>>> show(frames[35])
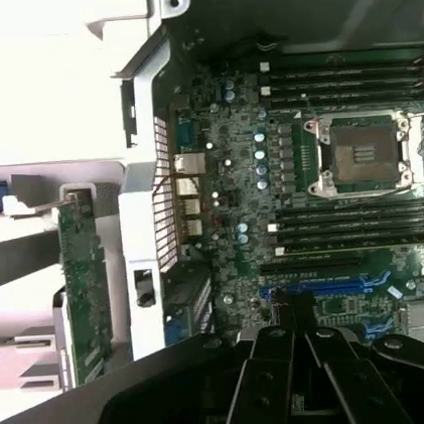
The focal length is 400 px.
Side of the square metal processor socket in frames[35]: right.
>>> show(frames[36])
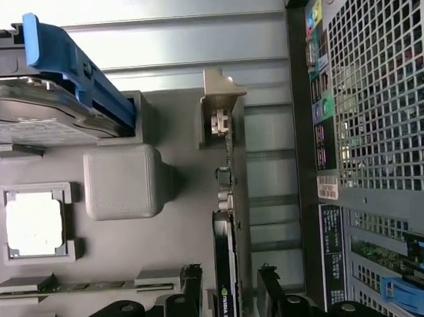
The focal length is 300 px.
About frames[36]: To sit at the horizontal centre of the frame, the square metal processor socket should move right.
